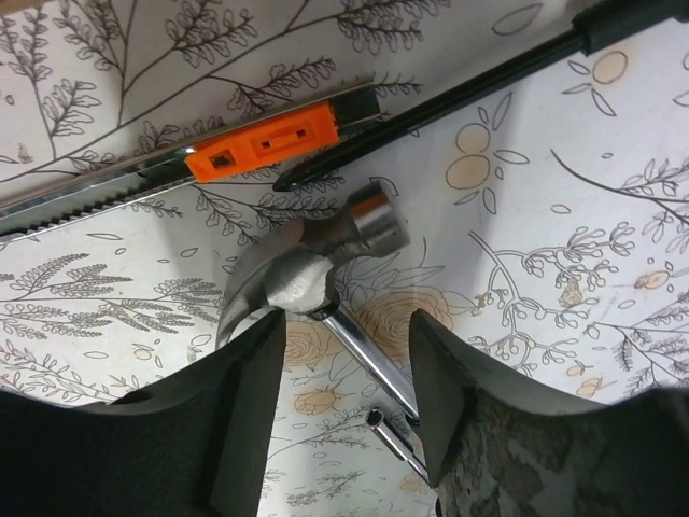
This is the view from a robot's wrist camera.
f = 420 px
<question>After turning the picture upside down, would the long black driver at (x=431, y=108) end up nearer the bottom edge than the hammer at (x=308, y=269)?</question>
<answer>yes</answer>
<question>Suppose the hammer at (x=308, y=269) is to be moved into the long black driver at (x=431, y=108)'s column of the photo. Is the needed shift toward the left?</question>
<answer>no</answer>
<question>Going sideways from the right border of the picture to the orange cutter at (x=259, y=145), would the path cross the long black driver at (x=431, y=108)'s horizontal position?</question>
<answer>yes</answer>
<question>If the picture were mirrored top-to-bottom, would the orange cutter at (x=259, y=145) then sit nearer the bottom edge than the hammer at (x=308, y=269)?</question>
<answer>yes</answer>
